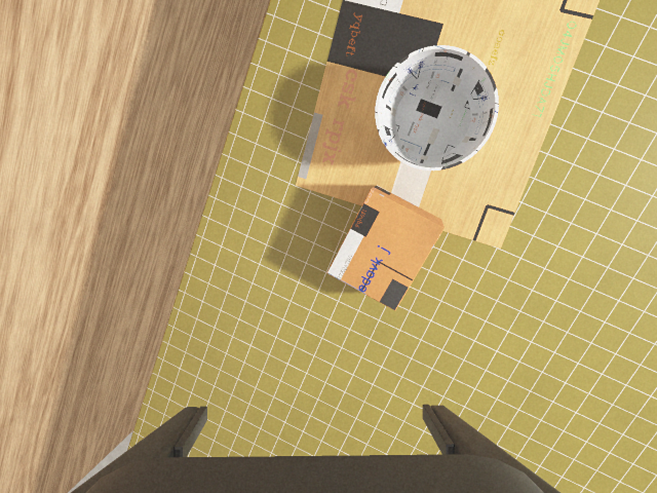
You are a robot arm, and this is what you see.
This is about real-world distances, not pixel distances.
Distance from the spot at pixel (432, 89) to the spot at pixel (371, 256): 192 mm
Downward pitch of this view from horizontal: 73 degrees
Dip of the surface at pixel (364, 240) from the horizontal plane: 0 degrees
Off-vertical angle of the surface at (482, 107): 8 degrees
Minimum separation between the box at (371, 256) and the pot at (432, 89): 39 mm
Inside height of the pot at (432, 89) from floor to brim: 85 mm
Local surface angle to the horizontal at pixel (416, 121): 0 degrees
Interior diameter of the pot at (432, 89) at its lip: 102 mm
